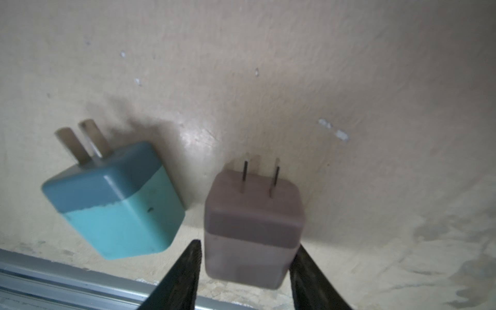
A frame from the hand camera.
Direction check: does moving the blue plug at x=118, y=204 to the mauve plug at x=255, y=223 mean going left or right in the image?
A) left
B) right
B
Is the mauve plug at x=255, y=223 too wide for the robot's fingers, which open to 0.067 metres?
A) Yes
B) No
B
